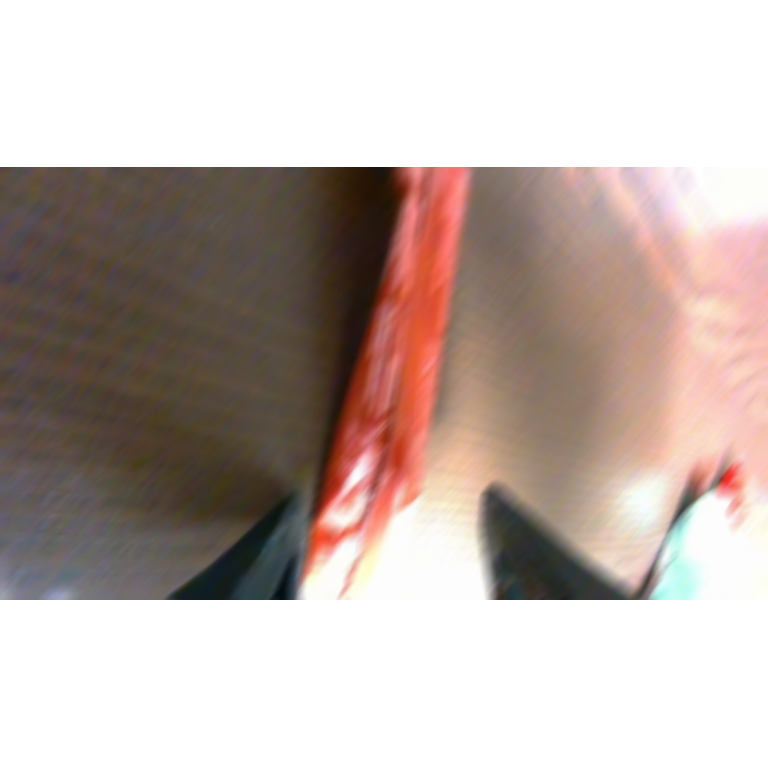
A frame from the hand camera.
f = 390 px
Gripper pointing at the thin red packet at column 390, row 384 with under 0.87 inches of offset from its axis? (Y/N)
N
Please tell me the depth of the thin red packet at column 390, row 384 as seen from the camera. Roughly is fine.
4 inches
